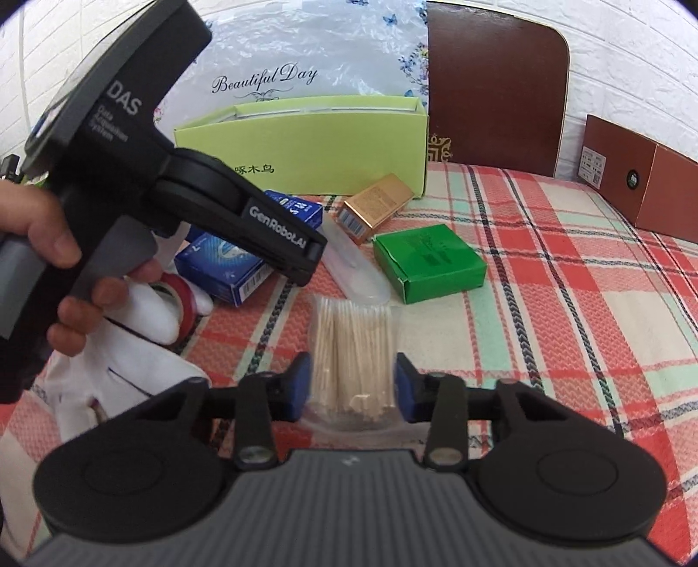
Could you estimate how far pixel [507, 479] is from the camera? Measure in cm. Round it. 5 cm
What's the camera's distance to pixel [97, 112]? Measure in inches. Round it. 3 in
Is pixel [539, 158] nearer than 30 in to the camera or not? yes
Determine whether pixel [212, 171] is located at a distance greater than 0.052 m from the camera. yes
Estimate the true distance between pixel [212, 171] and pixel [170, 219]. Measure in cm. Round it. 4 cm
